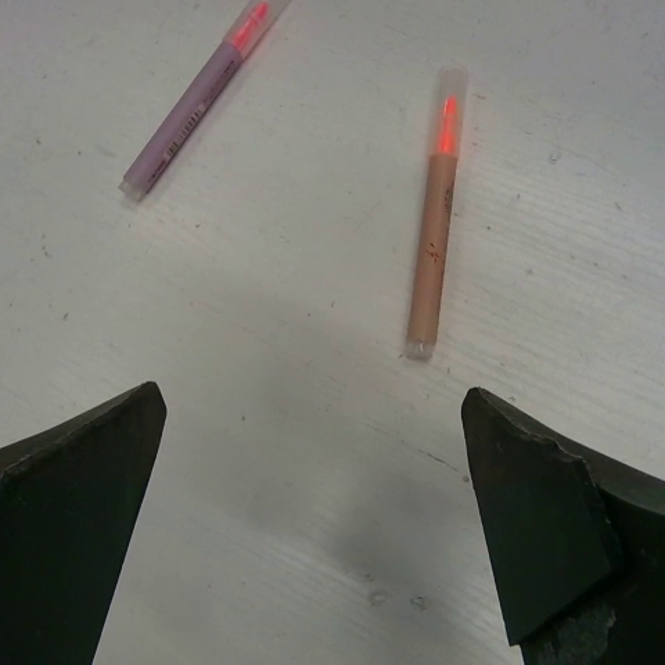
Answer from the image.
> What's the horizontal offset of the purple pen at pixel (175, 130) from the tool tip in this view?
Roughly 6.5 cm left for the purple pen at pixel (175, 130).
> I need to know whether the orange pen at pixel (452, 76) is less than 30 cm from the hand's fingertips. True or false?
true
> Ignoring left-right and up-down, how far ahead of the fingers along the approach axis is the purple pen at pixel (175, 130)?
About 14.1 cm, forward only.
